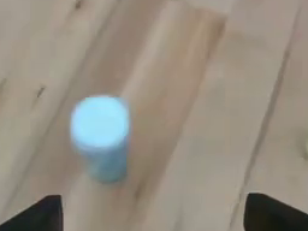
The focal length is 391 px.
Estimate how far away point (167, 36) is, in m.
0.269
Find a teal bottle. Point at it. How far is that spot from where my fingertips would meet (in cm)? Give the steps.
Where the fingertips would meet: at (154, 213), depth ≈ 11.0 cm
Teal bottle: at (99, 137), depth ≈ 17.4 cm
Ahead = object depth − fingertip depth = 17.4 − 11.0 = 6.4 cm
Right of the fingertips ≈ -1.8 cm
Down from the fingertips ≈ -2.2 cm
Straight-line distance = √(ahead² + right² + down²) = √(6.4² + (-1.8)² + (-2.2)²) = 7.0 cm
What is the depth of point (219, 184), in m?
0.228
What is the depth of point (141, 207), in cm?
22.5
